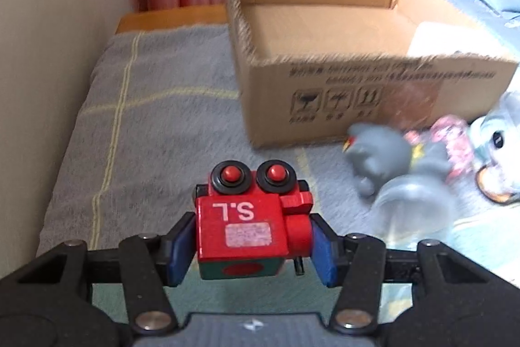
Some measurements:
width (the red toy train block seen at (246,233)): 0.05 m
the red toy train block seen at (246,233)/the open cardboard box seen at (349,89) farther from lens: the open cardboard box
